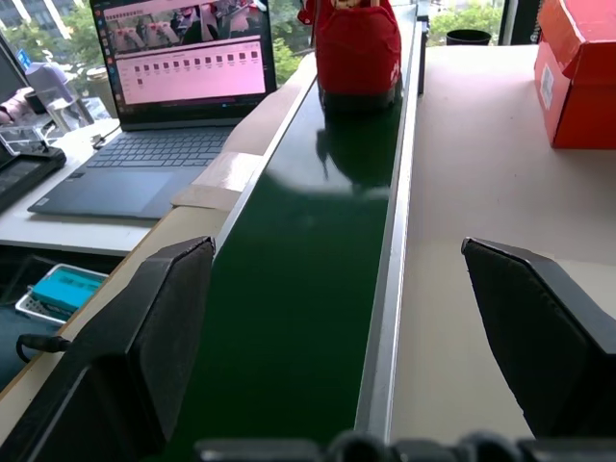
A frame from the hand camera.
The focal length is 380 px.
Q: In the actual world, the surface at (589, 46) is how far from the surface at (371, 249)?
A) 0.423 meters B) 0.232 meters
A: B) 0.232 meters
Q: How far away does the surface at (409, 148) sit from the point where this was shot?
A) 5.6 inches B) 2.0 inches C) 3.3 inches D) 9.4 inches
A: D) 9.4 inches
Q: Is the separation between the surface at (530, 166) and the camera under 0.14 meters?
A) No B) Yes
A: A) No
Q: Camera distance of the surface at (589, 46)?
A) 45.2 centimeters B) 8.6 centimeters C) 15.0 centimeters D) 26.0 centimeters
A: D) 26.0 centimeters
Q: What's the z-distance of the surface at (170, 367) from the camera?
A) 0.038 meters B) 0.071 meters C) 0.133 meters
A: B) 0.071 meters
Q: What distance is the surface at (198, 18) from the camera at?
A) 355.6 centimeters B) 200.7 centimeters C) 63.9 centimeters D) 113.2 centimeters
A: C) 63.9 centimeters
